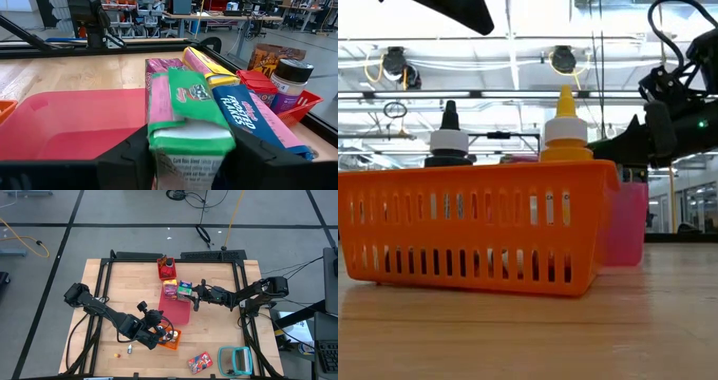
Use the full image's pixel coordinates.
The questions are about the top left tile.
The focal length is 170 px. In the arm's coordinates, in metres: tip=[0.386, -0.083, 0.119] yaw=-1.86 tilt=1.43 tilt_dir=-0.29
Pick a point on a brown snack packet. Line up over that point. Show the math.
Brown snack packet: at (272, 57)
Going straight down, the gripper lands at: (186, 124)
Offset right in the image ≈ 0.162 m
Offset up in the image ≈ 0.198 m
Image right, in the arm's axes = (cos(yaw), sin(yaw)) = (cos(-1.86), sin(-1.86)) = (-0.285, -0.958)
Image up, in the arm's axes = (-sin(yaw), cos(yaw)) = (0.958, -0.285)
Move = offset right × image right + offset up × image up = 0.162 × (-0.285, -0.958) + 0.198 × (0.958, -0.285) = (0.144, -0.212) m
Goal = tip + move = (0.386, -0.083) + (0.144, -0.212) = (0.530, -0.295) m
Length of the move = √(0.144² + (-0.212)²) = 0.256 m
Already lined up (within 0.02 m)? 0.256 ≥ 0.02, so no
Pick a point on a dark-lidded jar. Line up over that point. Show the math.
Dark-lidded jar: at (292, 76)
Going straight down, the gripper lands at: (186, 124)
Offset right in the image ≈ 0.162 m
Offset up in the image ≈ 0.136 m
Image right, in the arm's axes = (cos(yaw), sin(yaw)) = (cos(-1.86), sin(-1.86)) = (-0.285, -0.958)
Image up, in the arm's axes = (-sin(yaw), cos(yaw)) = (0.958, -0.285)
Move = offset right × image right + offset up × image up = 0.162 × (-0.285, -0.958) + 0.136 × (0.958, -0.285) = (0.084, -0.194) m
Goal = tip + move = (0.386, -0.083) + (0.084, -0.194) = (0.470, -0.277) m
Length of the move = √(0.084² + (-0.194)²) = 0.211 m
Already lined up (within 0.02 m)? 0.211 ≥ 0.02, so no
